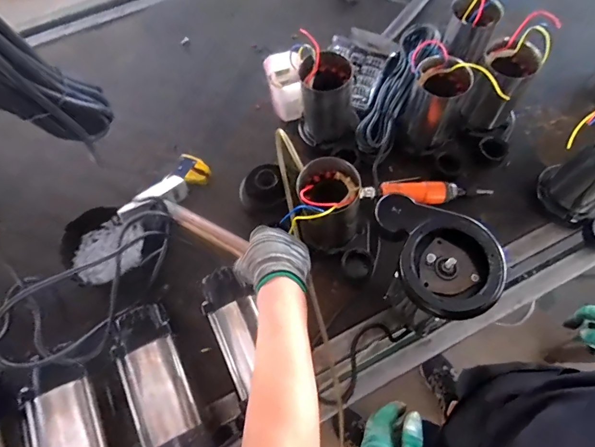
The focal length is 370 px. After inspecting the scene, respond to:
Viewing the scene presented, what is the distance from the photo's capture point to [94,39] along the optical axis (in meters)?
0.895

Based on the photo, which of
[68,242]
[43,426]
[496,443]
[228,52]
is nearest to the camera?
[496,443]

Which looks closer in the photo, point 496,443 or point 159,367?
point 496,443

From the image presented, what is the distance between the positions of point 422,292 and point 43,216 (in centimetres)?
67.8

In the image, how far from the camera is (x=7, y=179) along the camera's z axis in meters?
0.774

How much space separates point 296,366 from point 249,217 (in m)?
0.382

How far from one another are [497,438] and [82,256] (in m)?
0.678

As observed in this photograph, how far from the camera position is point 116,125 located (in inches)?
31.42

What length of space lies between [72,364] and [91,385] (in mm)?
41

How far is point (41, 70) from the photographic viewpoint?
0.325m

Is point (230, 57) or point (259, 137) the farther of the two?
point (230, 57)

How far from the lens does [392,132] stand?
2.326ft

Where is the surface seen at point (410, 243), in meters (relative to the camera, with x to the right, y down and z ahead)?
(0.133, 0.024, 0.424)

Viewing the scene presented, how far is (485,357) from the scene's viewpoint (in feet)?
3.932

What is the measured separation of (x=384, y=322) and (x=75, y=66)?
2.810 ft

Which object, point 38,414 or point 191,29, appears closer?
point 38,414

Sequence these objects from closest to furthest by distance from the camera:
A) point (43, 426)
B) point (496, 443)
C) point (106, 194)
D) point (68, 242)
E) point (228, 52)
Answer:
1. point (496, 443)
2. point (43, 426)
3. point (68, 242)
4. point (106, 194)
5. point (228, 52)

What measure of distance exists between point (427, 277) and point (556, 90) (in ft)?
2.183

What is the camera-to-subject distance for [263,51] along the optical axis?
85.9 centimetres

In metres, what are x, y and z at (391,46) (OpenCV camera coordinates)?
(0.206, -0.385, 0.799)

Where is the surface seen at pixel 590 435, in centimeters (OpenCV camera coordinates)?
(24.1, 17.3, 28.9)

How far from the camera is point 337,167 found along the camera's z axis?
56.7 cm

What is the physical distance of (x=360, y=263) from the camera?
25.69 inches
